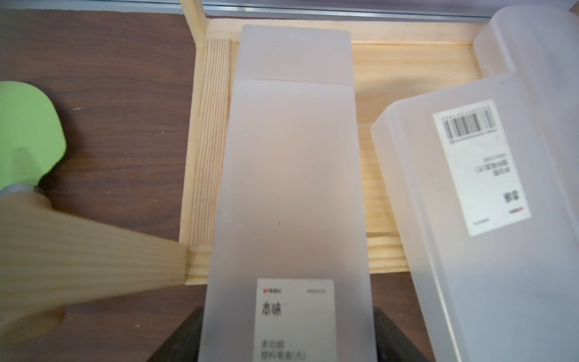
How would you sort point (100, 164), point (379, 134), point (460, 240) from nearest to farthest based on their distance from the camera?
point (460, 240) → point (379, 134) → point (100, 164)

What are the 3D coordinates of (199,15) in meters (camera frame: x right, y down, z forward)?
(-0.065, -0.118, 0.145)

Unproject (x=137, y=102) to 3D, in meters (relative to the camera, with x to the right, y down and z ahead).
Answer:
(-0.123, -0.068, 0.164)

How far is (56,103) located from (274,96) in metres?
0.183

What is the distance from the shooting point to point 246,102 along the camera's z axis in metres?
0.106

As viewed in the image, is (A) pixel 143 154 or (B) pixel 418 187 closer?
(B) pixel 418 187

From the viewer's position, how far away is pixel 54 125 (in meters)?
0.147

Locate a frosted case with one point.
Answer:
(291, 173)

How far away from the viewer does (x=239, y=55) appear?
4.47 inches

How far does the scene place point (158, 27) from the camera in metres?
0.188

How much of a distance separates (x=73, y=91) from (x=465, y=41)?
0.326 m

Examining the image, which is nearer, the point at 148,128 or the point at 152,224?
the point at 152,224

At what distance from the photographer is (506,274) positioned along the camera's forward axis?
0.093 m

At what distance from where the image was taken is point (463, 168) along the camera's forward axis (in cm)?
10.1

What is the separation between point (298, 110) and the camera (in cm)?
10.7

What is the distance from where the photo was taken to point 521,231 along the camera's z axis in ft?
0.317

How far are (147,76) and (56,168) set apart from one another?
93 millimetres

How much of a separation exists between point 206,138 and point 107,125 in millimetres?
88
